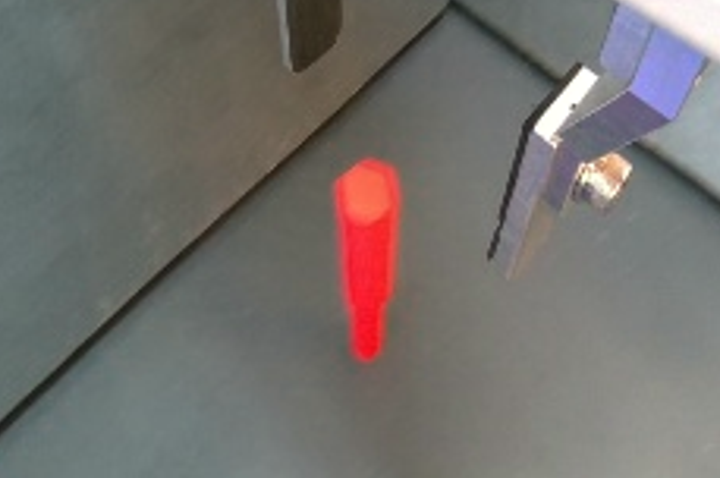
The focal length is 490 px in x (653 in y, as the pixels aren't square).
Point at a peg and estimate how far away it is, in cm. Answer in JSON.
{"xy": [363, 253], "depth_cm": 19.3}
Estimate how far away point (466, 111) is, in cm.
34.4
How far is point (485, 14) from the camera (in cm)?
37.8
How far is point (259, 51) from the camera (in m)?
0.301
